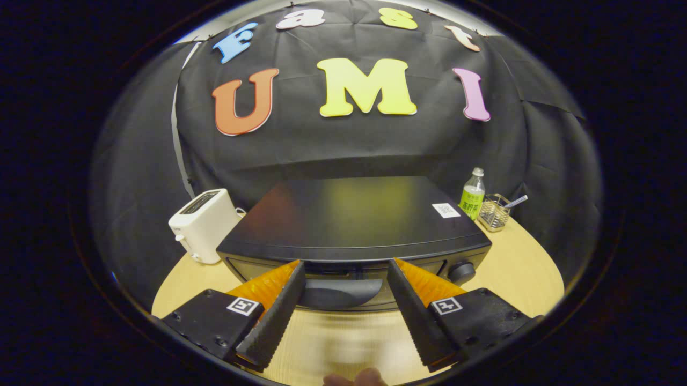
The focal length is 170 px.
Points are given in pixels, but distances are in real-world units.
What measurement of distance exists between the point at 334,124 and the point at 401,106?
254mm

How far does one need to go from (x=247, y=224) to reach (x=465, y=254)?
0.26 m

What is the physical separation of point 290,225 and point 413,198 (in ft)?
0.57

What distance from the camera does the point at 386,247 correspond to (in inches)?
5.95

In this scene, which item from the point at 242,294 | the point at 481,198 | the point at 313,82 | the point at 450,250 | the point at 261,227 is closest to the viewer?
the point at 242,294

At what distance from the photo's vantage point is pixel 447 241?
0.485ft

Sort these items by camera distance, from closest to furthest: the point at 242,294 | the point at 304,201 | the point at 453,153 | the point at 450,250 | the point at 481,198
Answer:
the point at 242,294, the point at 450,250, the point at 304,201, the point at 481,198, the point at 453,153

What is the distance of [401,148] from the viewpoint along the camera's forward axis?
57.8 centimetres

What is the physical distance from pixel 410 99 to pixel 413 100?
13 millimetres

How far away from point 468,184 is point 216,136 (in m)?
0.91

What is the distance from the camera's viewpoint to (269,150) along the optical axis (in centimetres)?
55.9

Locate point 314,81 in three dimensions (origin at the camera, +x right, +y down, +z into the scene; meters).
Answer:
(-0.122, -0.465, 0.477)

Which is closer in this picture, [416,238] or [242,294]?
[242,294]

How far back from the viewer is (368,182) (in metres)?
0.31

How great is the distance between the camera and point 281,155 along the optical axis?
0.57m

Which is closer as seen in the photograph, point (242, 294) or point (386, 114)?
point (242, 294)

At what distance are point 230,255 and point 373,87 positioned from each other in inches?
26.01

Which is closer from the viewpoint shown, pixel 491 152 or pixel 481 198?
pixel 481 198

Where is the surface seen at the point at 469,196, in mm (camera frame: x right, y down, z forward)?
(311, 4, 365)

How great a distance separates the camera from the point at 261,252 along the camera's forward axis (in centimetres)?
15.0

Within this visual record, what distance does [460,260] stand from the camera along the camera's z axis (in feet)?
0.46

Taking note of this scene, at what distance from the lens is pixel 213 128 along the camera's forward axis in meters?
0.50

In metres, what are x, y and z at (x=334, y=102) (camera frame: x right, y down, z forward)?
(-0.047, -0.366, 0.513)
